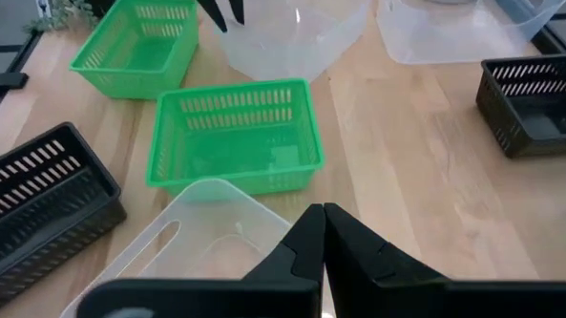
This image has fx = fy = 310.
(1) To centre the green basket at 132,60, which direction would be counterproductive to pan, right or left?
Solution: Right
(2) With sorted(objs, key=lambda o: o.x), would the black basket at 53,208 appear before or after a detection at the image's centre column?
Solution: Before
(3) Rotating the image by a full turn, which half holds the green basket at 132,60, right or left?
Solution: Left
